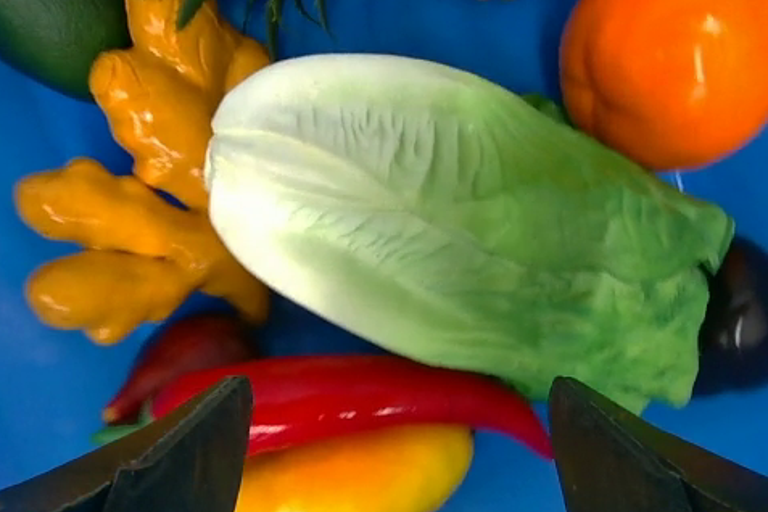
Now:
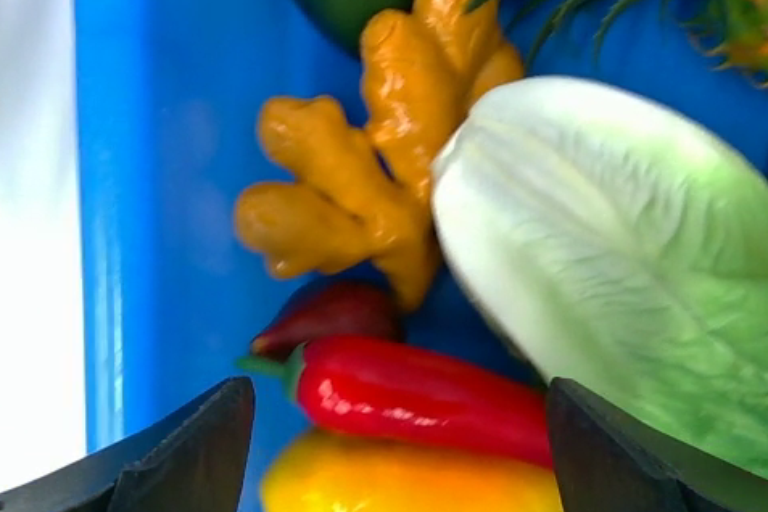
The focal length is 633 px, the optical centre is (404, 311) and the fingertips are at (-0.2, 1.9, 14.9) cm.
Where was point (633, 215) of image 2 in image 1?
[384, 169]
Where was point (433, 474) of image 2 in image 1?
[325, 466]
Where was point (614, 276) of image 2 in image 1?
[391, 231]
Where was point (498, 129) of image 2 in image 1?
[237, 134]
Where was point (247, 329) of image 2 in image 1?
[94, 404]
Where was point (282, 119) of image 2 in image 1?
[39, 197]
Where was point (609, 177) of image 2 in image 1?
[354, 141]
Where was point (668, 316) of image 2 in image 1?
[455, 249]
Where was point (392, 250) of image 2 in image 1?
[210, 276]
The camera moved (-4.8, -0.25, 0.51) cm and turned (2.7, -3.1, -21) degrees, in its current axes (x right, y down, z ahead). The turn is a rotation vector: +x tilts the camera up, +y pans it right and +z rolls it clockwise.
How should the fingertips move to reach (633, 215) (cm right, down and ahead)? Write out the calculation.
Same point in image 1: (384, 169)
Lens distortion: small
With the camera's turn undone = (384, 169) rotated by (-2.7, 3.1, 21) degrees = (464, 208)
Disparity in x = 464 − 633 = -169 px
Pixels from centre = 464 − 404 = 60 px
Depth = (focal length × move right − pixels from centre × move ahead) / disparity = (633 × (-4.8) − 60 × 0.51) / (-169) = (-3038.4 − 30.6) / (-169) = -3069 / (-169) = 18.2 cm
Right of the camera = (x − centre x) × depth / focal length = (633 − 404) × 18.2 / 633 = 6.6 cm
Down from the camera = (y − centre y) × depth / focal length = (215 − 311) × 18.2 / 633 = -2.8 cm
From the fingertips = (right, down, depth) − fingertips = (6.6, -2.8, 18.2) − (-0.2, 1.9, 14.9) = (6.8, -4.7, 3.3) cm
Between the fingers? no
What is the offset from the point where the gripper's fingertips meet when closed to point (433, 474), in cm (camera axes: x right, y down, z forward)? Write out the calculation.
Same point in image 1: (325, 466)
Lens distortion: small
With the camera's turn undone = (325, 466) rotated by (-2.7, 3.1, 21) degrees = (302, 463)
Disparity in x = 302 − 433 = -131 px
Pixels from centre = 302 − 404 = -102 px
Depth = (focal length × move right − pixels from centre × move ahead) / disparity = (633 × (-4.8) − (-102) × 0.51) / (-131) = (-3038.4 − (-52.02)) / (-131) = -2986.38 / (-131) = 22.8 cm
Right of the camera = (x − centre x) × depth / focal length = (433 − 404) × 22.8 / 633 = 1.0 cm
Down from the camera = (y − centre y) × depth / focal length = (474 − 311) × 22.8 / 633 = 5.9 cm
From the fingertips = (right, down, depth) − fingertips = (1.0, 5.9, 22.8) − (-0.2, 1.9, 14.9) = (1.2, 4.0, 7.9) cm
Between the fingers? no
